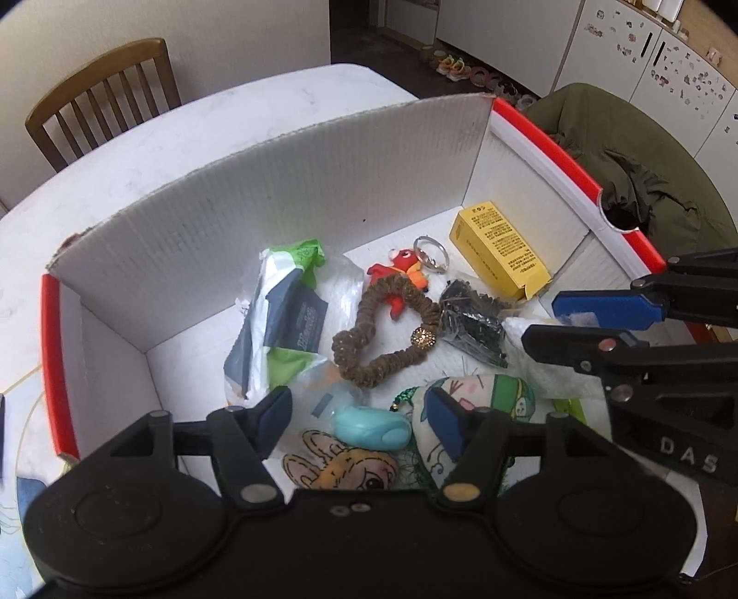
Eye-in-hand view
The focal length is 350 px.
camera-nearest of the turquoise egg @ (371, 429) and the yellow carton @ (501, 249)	turquoise egg
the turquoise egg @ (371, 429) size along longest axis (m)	0.040
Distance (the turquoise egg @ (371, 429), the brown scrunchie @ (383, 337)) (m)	0.072
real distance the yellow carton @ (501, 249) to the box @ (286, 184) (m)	0.141
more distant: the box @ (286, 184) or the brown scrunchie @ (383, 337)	brown scrunchie
